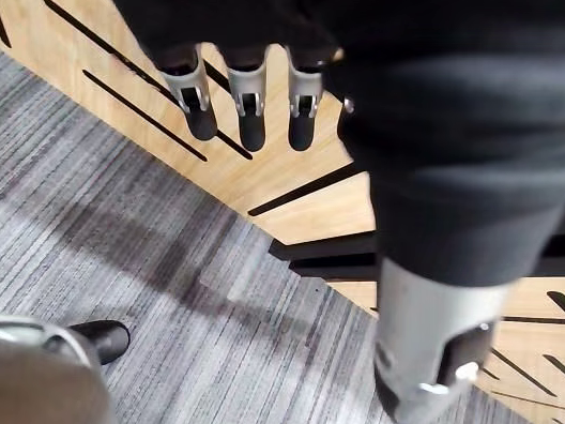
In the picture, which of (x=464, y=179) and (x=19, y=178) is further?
(x=19, y=178)

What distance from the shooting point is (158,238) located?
0.671 metres

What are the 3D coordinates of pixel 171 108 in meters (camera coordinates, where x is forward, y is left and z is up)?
(0.487, 0.164, 0.153)

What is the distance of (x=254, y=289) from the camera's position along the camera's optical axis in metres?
0.732

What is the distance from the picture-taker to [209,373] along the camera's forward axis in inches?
26.01

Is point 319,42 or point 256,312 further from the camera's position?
point 256,312

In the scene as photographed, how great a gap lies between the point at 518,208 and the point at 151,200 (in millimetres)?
697

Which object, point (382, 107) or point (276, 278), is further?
point (276, 278)

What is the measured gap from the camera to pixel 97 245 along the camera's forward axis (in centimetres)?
62.3

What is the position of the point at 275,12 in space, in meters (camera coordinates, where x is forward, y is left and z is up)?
(0.077, 0.002, 0.046)

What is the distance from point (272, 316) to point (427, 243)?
70.8cm

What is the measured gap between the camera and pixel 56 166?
2.063 feet

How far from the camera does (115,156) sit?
0.672 metres

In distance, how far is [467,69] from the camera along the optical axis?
52 mm

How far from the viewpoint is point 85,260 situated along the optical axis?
0.609m

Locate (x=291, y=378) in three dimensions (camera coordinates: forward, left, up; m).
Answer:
(0.732, -0.021, -0.383)

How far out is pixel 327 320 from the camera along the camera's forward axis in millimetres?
787

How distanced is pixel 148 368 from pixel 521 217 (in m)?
0.695

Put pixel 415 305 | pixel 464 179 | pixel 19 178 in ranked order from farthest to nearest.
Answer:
pixel 19 178 → pixel 415 305 → pixel 464 179

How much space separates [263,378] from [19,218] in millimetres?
571

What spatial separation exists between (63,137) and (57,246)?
0.216m

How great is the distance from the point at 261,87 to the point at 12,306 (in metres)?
0.617

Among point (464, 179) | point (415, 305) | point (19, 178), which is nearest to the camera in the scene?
point (464, 179)
